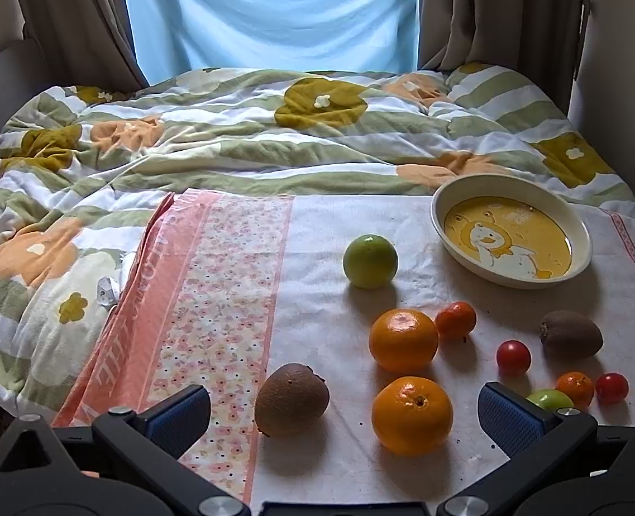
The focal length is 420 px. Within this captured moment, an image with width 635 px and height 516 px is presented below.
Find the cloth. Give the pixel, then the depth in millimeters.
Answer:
(327, 240), 482 millimeters

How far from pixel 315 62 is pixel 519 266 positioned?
139.6 cm

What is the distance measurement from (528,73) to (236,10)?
1.142 metres

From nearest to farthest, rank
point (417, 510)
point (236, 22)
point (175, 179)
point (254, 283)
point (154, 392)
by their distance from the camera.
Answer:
point (417, 510) → point (154, 392) → point (254, 283) → point (175, 179) → point (236, 22)

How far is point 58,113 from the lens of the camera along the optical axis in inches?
45.26

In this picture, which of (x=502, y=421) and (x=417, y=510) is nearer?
(x=417, y=510)

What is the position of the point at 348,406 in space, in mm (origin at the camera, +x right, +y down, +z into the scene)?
(25, 123, 328)

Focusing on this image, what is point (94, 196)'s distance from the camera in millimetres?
946

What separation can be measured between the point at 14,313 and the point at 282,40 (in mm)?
1354

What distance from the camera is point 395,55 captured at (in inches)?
59.55

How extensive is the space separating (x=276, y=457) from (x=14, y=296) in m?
0.699

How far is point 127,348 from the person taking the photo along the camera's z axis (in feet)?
1.224

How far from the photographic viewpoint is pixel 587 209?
0.507m

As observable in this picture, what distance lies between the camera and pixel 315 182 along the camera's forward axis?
87.7 centimetres

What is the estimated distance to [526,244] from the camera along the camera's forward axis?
0.451 m

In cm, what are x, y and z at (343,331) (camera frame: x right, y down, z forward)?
(2.4, 6.9, 38.6)

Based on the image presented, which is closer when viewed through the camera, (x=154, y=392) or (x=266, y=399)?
(x=266, y=399)

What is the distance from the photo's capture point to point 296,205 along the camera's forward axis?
1.762ft
